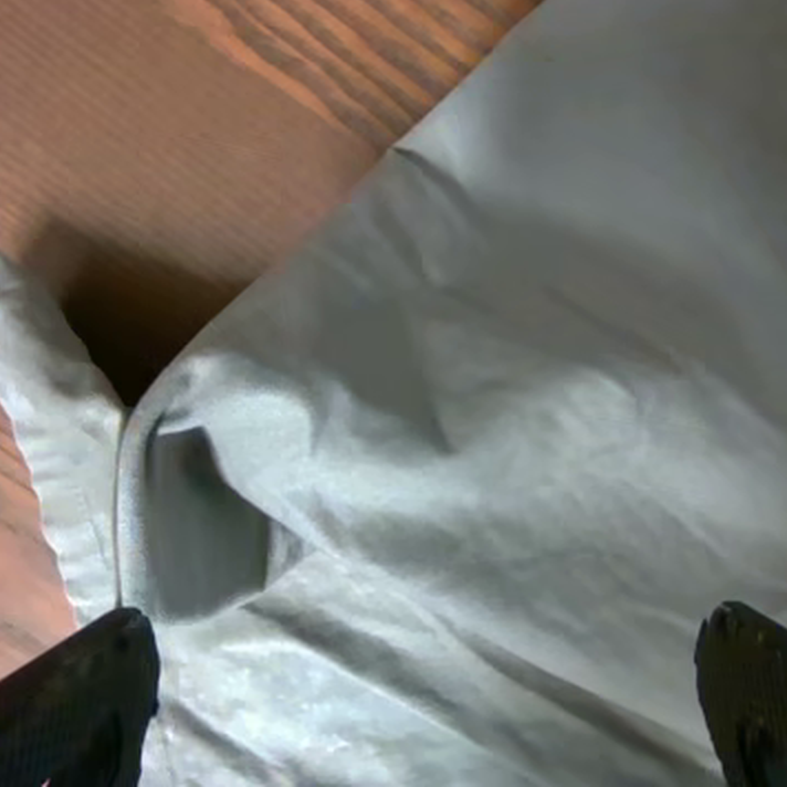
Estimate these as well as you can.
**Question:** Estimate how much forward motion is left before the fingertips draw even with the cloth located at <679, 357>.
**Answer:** Around 15.1 centimeters forward.

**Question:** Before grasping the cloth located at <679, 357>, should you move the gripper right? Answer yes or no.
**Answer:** yes

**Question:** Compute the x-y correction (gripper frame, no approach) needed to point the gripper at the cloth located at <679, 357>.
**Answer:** You'd move 8.6 centimeters right and 2.4 centimeters down.

